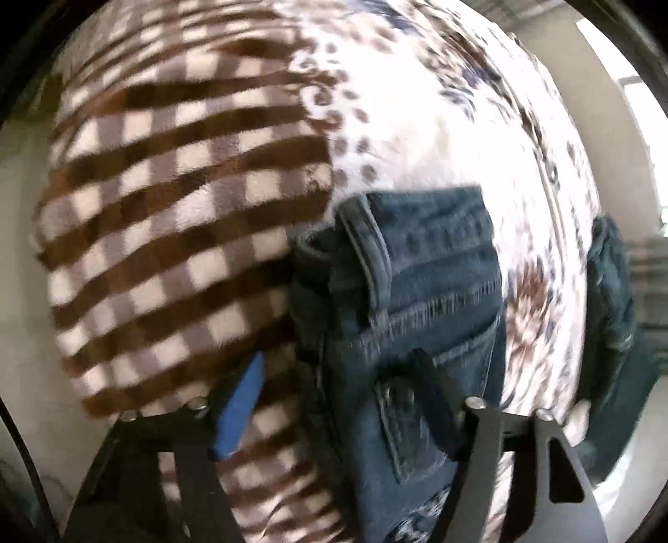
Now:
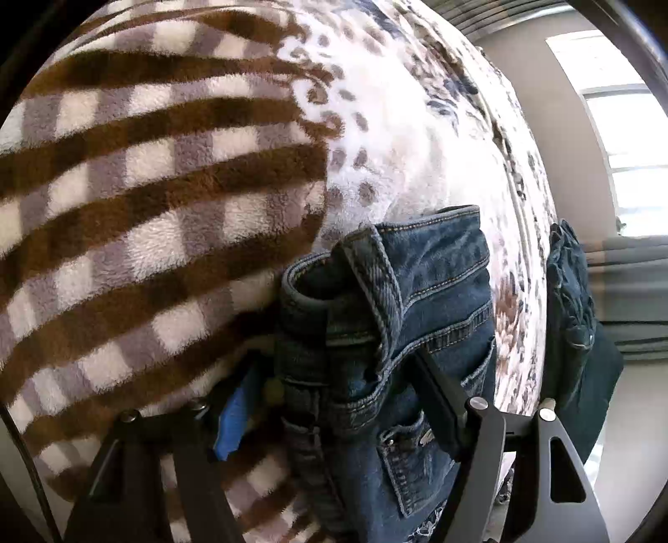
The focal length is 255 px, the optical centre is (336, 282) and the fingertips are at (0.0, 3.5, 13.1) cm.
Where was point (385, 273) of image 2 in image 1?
[371, 228]
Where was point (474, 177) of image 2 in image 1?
[493, 162]
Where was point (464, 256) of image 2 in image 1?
[464, 227]
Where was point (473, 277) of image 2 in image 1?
[476, 249]
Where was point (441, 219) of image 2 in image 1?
[438, 192]
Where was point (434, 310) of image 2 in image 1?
[437, 275]
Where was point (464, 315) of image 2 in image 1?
[467, 284]
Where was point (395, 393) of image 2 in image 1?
[392, 348]
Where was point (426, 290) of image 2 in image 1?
[425, 254]
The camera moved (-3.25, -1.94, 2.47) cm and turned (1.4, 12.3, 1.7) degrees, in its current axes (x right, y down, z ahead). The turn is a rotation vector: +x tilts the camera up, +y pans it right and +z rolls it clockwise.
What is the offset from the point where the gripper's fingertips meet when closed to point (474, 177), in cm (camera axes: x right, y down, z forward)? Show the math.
Match in image 1: (493, 162)
Lens distortion: too large to triangulate
Estimated depth ≈ 22.7 cm
Right of the camera ≈ 14.8 cm
Down from the camera ≈ -11.2 cm
Offset = (right, down, depth) − fingertips = (14.8, -11.2, 22.7) − (0.0, 3.5, 13.1) = (14.8, -14.7, 9.6) cm
Between the fingers? no
